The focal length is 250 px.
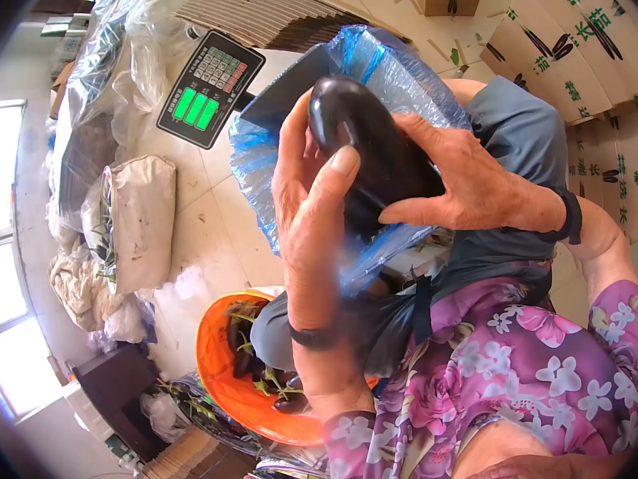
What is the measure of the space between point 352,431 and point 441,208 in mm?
249

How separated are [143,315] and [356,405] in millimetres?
1645

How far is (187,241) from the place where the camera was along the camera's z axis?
97.3 cm

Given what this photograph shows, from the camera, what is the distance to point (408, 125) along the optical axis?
0.544ft

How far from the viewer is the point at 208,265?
967 mm

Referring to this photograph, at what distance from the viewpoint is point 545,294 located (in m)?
0.29

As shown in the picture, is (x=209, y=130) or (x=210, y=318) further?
(x=210, y=318)

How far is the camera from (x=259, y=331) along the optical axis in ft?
1.17

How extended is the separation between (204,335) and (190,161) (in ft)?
2.25

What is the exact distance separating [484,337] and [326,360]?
19.3 centimetres

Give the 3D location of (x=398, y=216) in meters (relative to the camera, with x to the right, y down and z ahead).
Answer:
(0.061, -0.018, 0.182)

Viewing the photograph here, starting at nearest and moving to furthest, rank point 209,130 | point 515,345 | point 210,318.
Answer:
point 515,345 → point 209,130 → point 210,318

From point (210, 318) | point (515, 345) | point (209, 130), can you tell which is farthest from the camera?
point (210, 318)

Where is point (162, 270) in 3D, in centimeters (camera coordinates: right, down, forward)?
(-73.2, 15.2, 97.2)

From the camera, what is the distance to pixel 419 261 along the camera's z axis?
657 millimetres

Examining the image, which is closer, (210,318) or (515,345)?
(515,345)

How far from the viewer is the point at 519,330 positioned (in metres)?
0.19

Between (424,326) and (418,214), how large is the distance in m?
0.26

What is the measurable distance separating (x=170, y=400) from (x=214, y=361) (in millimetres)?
1243

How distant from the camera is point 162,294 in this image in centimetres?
117.1

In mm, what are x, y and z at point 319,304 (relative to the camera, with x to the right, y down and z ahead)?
(0, 63, 235)

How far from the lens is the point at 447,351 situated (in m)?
0.27
